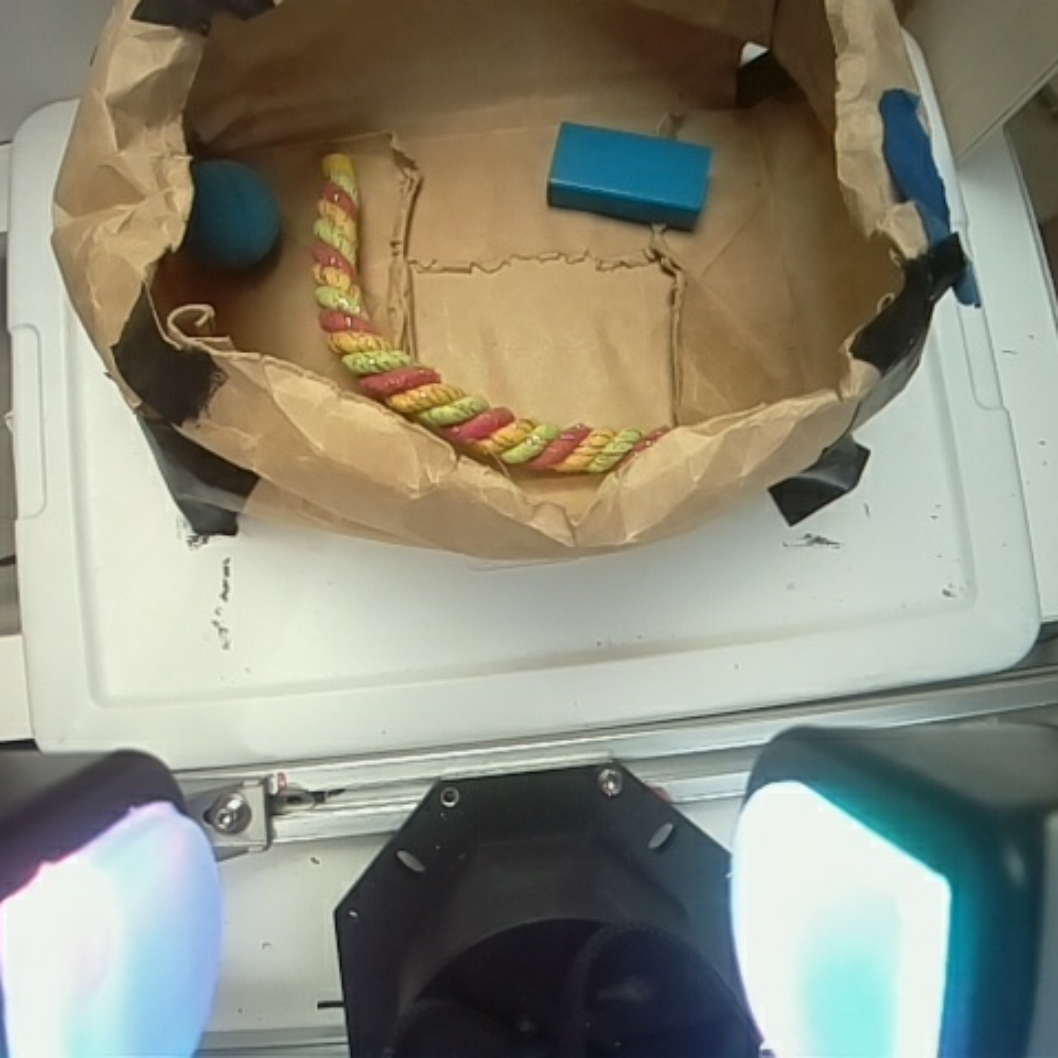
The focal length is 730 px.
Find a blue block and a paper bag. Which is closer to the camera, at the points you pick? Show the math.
Blue block: at (629, 173), depth: about 28.3 cm
Paper bag: at (439, 472), depth: about 16.8 cm
Compare the depths: 16.8 < 28.3
Closer to the camera: paper bag
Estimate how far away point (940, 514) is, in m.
0.286
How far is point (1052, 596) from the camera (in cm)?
28.3
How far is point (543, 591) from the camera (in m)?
0.287
